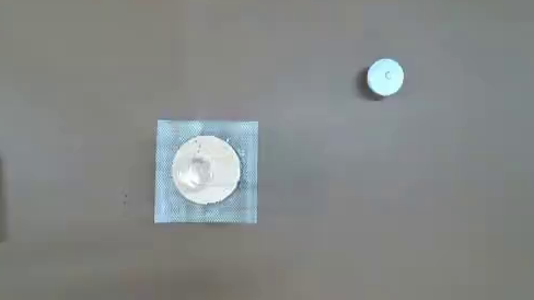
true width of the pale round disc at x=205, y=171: 82 mm
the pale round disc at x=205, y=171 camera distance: 512 mm
